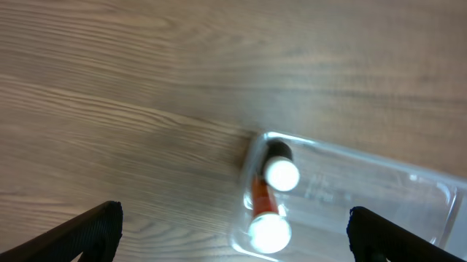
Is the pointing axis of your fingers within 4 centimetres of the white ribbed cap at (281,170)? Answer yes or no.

No.

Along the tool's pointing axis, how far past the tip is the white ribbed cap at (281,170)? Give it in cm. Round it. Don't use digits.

Eleven centimetres.

